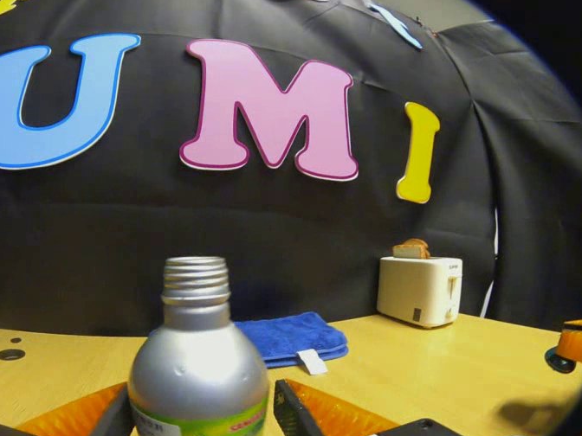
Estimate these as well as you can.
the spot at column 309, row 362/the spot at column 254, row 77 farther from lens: the spot at column 254, row 77
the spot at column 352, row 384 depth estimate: 29.3 cm
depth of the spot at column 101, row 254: 37.5 cm
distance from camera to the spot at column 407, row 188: 68.3 cm
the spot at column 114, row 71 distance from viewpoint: 37.9 cm
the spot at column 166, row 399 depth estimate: 7.6 cm
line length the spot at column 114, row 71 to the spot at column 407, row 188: 71.6 cm
